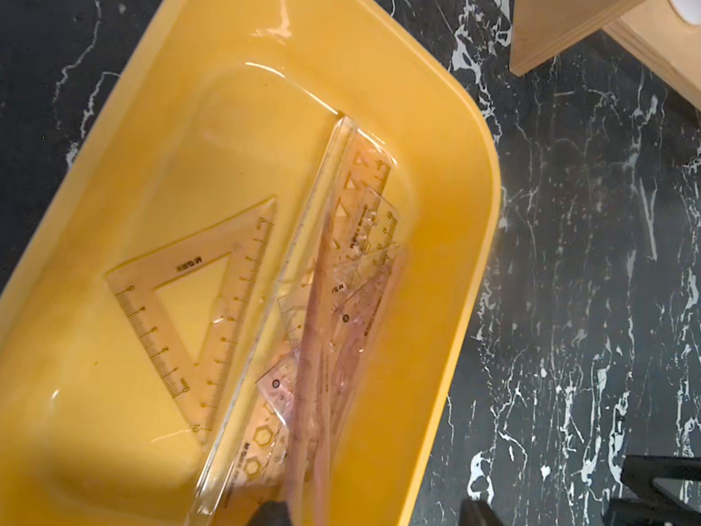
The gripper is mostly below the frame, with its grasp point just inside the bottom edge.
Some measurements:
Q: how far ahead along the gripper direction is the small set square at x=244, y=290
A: 12.0 centimetres
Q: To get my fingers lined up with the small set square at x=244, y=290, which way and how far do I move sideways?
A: left 6.7 centimetres
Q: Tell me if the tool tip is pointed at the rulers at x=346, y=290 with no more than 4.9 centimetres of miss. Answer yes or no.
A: yes
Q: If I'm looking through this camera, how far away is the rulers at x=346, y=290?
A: 23.0 centimetres
